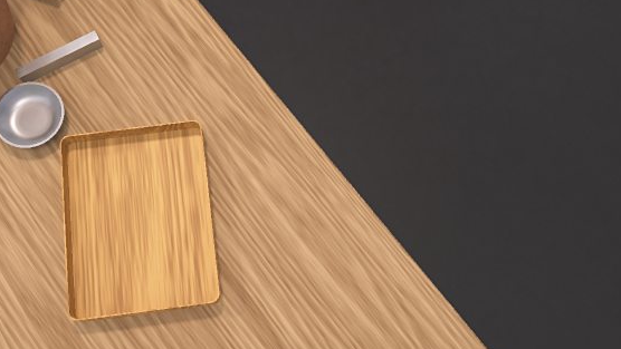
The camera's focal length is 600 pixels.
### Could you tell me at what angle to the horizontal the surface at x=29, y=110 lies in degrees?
0 deg

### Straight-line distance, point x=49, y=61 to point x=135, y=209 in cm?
22.3 centimeters

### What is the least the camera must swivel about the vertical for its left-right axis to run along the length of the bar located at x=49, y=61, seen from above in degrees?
30 deg

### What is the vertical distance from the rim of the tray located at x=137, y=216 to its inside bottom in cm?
2.1 centimeters

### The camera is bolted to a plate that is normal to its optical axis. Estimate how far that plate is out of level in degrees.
18 deg

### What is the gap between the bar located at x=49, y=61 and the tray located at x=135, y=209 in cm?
10.2 centimeters

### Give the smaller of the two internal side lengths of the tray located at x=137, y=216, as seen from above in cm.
17.0 centimeters

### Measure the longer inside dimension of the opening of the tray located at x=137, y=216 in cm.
22.4 centimeters

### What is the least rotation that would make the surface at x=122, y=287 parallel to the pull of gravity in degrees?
90 deg

